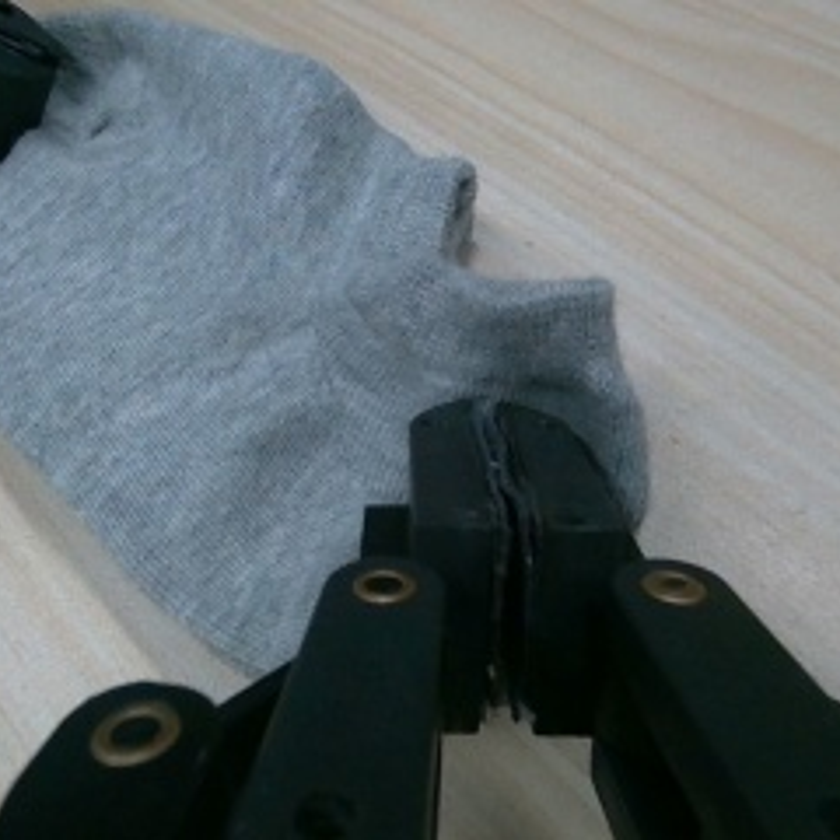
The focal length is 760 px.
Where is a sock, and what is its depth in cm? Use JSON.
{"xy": [201, 330], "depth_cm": 12.2}
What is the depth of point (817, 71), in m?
0.15
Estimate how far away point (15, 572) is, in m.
0.12
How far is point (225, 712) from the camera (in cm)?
6.2
